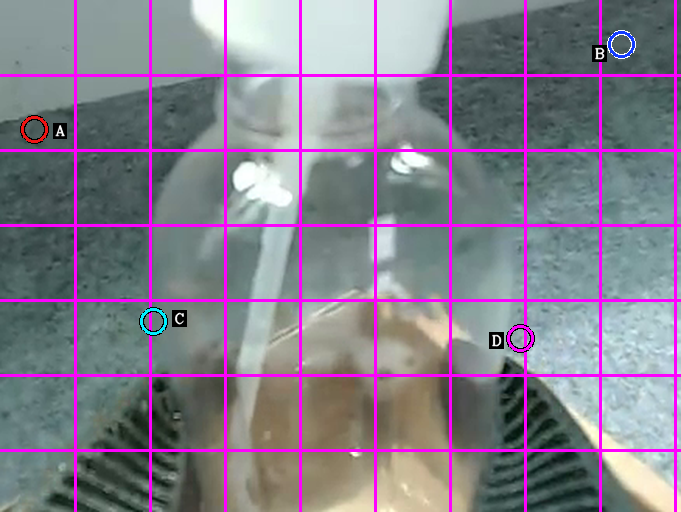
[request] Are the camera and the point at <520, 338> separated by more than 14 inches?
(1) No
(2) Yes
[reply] 1
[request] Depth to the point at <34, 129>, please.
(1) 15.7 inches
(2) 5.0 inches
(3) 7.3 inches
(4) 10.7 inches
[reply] 4
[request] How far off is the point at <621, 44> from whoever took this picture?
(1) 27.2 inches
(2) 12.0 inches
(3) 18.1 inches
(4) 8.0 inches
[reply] 2
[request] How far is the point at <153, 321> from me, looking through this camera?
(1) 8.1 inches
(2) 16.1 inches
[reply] 1
